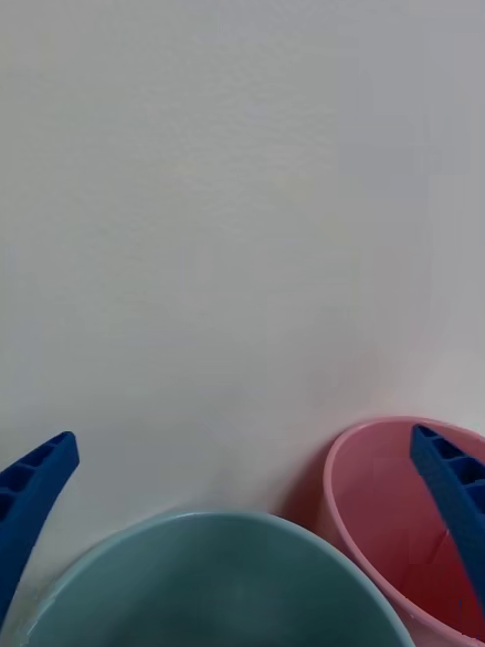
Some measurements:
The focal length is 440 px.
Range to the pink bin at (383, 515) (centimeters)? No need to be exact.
Roughly 34 cm.

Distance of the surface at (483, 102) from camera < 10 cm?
No

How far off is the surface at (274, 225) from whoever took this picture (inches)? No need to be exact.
Maybe 7 in.

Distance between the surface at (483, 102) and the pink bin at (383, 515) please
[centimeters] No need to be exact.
Estimated: 29 cm.

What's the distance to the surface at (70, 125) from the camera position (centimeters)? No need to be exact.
Maybe 13 cm.

